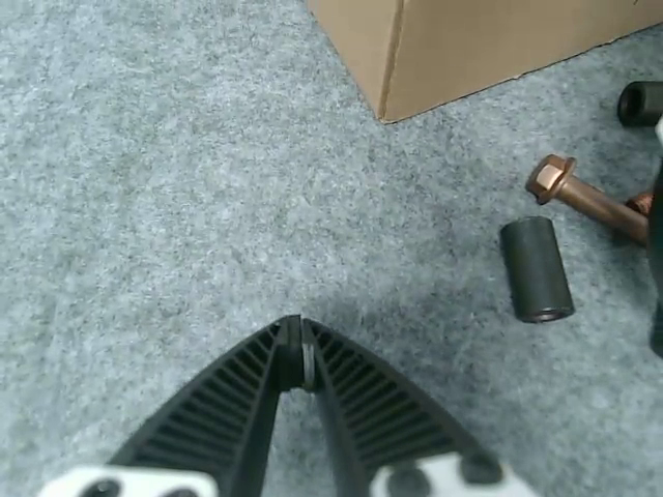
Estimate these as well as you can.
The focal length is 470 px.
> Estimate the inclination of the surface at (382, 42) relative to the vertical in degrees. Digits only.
2
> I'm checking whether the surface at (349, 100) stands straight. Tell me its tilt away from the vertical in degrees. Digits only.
90
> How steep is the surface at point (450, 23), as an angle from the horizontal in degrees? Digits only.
89
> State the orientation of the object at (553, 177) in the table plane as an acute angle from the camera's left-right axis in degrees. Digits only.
26
